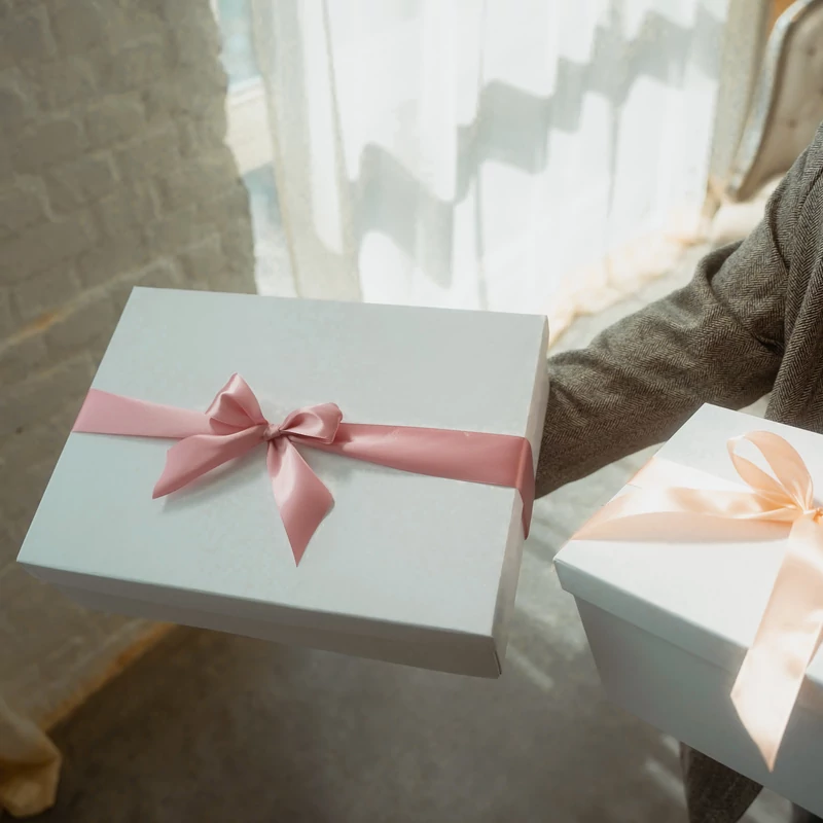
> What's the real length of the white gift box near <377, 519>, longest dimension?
35.2 centimetres
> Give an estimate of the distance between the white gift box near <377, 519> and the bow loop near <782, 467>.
27.1 centimetres
